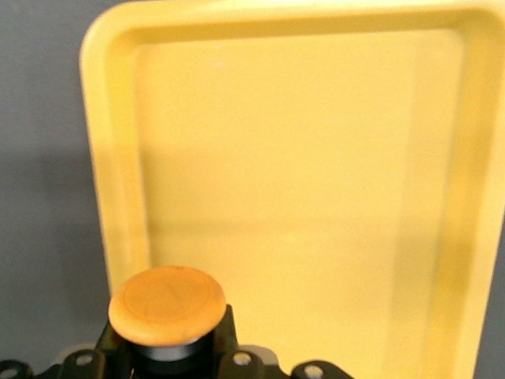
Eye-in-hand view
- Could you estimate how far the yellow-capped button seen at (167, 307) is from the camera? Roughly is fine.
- 13 cm
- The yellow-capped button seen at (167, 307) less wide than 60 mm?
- yes
